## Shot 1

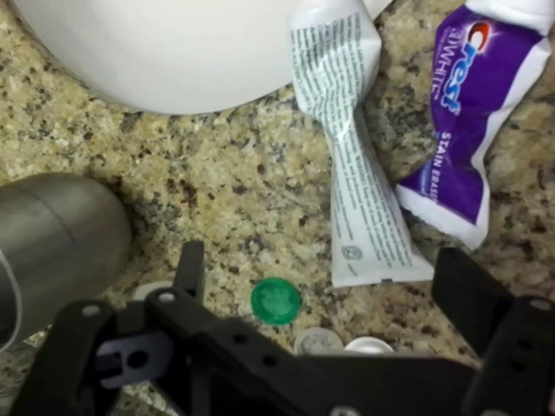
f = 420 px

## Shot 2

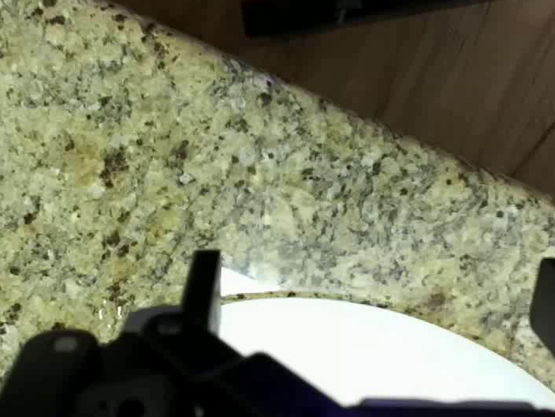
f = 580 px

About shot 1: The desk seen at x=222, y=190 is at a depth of 272 mm.
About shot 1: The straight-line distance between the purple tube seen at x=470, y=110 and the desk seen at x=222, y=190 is 146 mm.
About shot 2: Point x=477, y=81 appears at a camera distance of 1175 mm.
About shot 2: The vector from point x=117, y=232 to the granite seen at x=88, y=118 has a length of 74 mm.
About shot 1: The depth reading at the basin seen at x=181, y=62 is 268 mm.
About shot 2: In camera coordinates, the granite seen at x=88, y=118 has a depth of 361 mm.
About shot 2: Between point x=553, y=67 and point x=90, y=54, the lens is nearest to point x=90, y=54.
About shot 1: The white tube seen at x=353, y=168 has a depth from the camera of 217 mm.
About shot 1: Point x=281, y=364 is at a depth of 84 mm.
